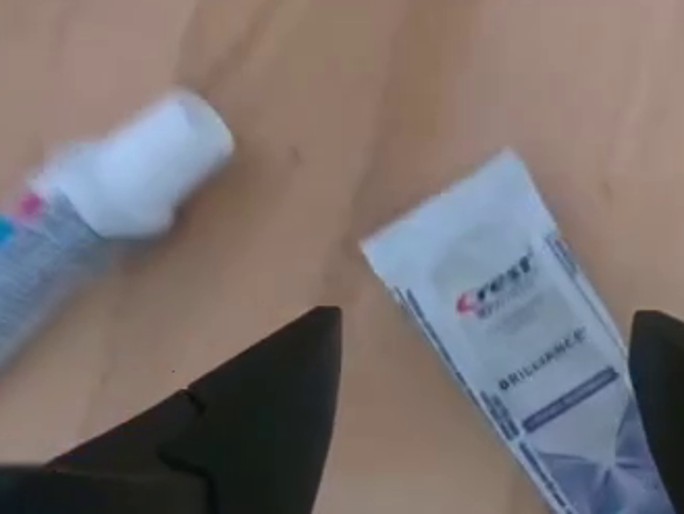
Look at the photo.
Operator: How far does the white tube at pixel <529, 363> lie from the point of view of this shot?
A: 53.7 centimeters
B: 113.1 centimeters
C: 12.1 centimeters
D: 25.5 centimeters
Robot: C: 12.1 centimeters
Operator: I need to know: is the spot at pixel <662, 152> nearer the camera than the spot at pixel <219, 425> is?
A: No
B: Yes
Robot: A: No
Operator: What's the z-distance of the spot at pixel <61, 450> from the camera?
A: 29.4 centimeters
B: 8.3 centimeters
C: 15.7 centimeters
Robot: C: 15.7 centimeters
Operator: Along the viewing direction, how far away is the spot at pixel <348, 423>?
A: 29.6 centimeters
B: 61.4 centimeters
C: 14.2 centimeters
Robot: C: 14.2 centimeters
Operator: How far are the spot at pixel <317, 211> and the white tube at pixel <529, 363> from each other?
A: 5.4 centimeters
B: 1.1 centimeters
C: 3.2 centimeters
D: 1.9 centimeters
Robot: A: 5.4 centimeters
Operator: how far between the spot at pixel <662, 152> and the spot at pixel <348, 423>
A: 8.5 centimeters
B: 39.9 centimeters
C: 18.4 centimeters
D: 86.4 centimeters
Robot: A: 8.5 centimeters
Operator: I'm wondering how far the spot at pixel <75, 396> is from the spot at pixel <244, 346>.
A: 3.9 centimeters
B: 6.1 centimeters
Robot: A: 3.9 centimeters
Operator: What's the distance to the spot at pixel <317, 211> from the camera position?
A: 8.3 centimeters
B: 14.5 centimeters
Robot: B: 14.5 centimeters
